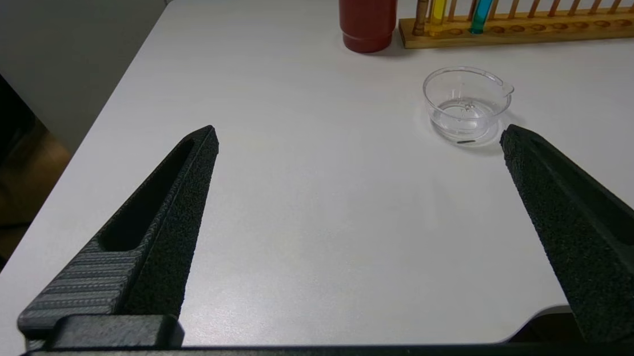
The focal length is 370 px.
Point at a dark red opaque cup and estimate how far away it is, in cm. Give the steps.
Pixel: (368, 7)
Edge pixels: (339, 9), (395, 12)
Apparent size = √((395 − 339)² + (12 − 9)²) = 56 px
True size ≈ 7.3 cm
Distance from the camera = focal length × true size ÷ apparent size = 370 × 7.3 ÷ 56 = 48.2 cm
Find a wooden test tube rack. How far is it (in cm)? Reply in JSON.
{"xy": [594, 23], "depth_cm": 50.3}
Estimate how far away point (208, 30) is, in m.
0.562
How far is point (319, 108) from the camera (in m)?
0.429
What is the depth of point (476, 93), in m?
0.433
